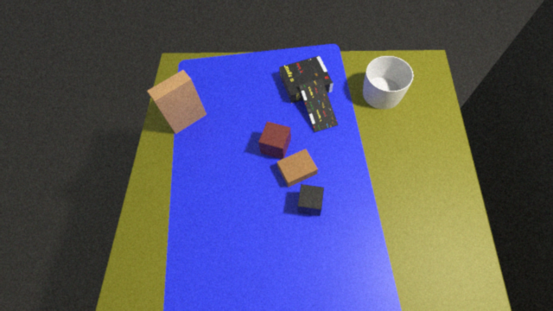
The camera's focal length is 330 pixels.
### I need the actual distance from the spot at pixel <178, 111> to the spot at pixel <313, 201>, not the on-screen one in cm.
34

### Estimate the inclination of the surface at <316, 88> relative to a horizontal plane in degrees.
19

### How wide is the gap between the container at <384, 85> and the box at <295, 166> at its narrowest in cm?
19

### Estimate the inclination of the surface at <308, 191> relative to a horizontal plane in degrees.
0

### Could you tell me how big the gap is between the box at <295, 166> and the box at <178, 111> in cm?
21

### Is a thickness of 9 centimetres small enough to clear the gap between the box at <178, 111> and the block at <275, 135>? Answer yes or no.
yes

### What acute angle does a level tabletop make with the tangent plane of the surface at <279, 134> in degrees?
0

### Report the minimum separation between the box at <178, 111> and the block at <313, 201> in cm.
28

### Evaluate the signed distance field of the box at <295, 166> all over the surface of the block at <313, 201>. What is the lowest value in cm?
2

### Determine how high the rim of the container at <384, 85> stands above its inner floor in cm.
6

